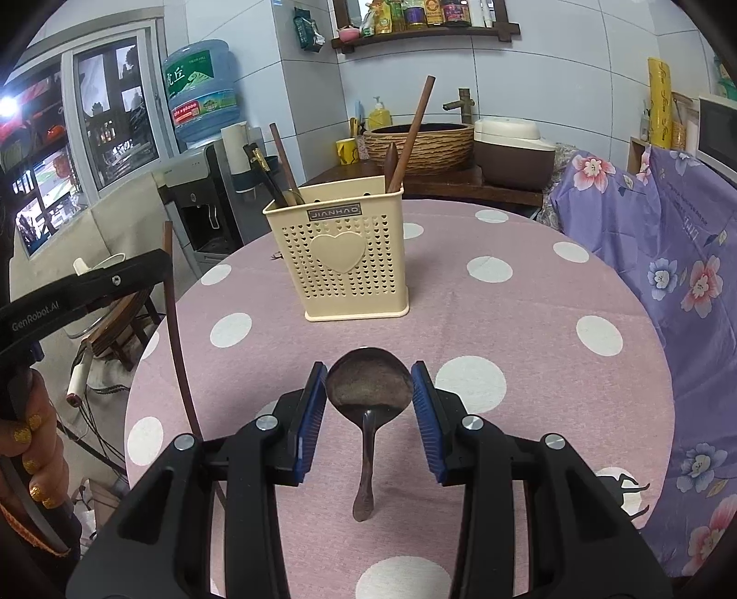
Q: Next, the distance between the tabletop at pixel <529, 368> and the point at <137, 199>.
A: They're about 1235 millimetres apart.
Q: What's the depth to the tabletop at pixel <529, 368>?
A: The camera is 251 millimetres from the tabletop at pixel <529, 368>.
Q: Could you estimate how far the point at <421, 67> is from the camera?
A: Roughly 855 millimetres.
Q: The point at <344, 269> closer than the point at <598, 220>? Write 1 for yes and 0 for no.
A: 1
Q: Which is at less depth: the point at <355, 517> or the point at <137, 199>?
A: It's the point at <355, 517>.
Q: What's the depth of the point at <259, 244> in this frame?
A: Roughly 573 millimetres.
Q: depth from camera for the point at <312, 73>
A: I'd estimate 830 millimetres.
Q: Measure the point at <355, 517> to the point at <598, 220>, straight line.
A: Around 790 millimetres, point to point.
